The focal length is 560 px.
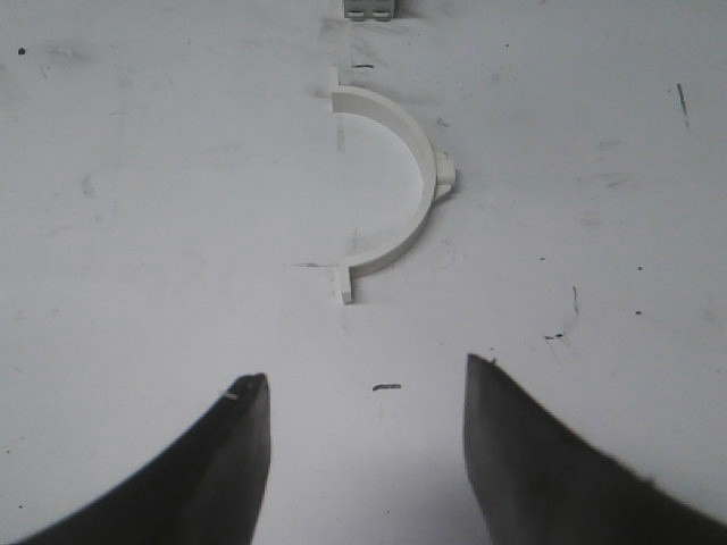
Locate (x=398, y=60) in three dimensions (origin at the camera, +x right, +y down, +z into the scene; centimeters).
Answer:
(2.6, -13.6, 38.4)

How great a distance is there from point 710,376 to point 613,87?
0.191 metres

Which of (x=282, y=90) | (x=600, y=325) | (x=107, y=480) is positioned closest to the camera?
(x=107, y=480)

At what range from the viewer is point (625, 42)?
1.275 feet

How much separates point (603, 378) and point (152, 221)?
0.275 metres

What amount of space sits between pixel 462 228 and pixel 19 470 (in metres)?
0.274

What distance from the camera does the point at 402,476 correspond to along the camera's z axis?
11.37 inches

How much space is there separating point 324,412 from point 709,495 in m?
0.201

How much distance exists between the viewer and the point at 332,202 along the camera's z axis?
34.6 centimetres

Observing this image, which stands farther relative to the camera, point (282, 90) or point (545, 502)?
point (282, 90)

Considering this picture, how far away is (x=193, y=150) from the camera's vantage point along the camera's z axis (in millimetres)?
358

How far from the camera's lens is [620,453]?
29.3 centimetres

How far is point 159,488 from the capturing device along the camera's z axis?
74 millimetres

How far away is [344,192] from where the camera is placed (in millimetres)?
348

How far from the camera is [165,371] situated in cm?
30.8

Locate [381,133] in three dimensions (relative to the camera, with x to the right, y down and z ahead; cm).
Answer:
(1.4, -8.2, 36.4)

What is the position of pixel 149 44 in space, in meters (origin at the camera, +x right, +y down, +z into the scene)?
(-0.145, -0.148, 0.388)

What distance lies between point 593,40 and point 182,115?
0.284 meters

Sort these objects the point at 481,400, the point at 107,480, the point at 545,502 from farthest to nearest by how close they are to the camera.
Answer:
the point at 107,480, the point at 481,400, the point at 545,502

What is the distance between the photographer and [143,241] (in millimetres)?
336

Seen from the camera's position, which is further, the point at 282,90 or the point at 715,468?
the point at 282,90

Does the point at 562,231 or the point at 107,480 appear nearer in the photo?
the point at 107,480

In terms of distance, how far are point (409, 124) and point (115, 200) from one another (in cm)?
18.6
